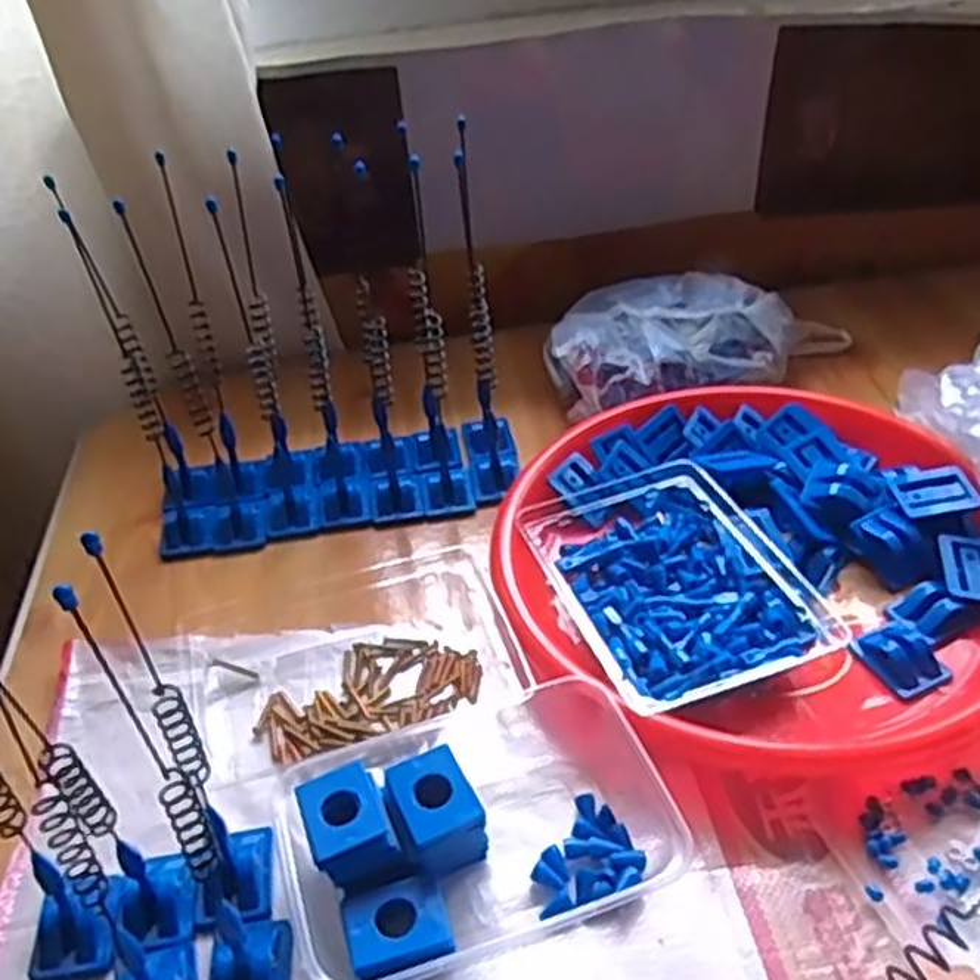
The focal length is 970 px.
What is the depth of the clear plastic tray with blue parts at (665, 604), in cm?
54.8
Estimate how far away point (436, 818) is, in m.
0.42
